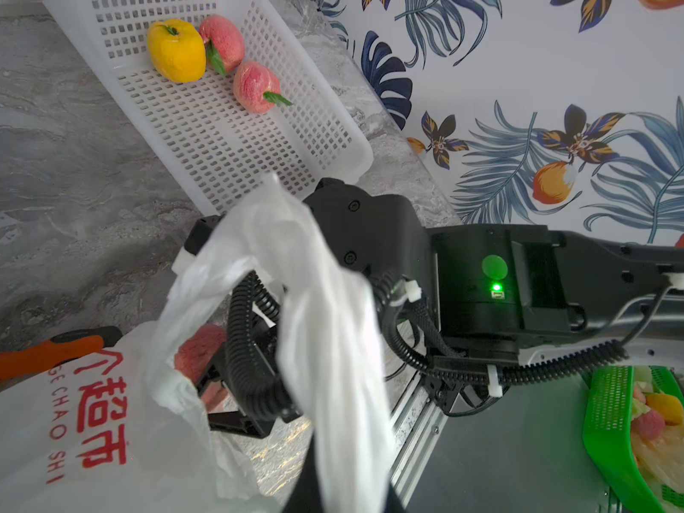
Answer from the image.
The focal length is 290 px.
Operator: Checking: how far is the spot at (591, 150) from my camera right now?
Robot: approximately 19.7 inches
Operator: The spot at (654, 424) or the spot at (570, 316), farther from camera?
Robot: the spot at (654, 424)
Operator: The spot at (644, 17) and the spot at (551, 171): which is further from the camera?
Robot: the spot at (551, 171)
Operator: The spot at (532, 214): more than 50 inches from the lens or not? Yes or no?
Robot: no
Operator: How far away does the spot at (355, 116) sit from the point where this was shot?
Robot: approximately 23.4 inches
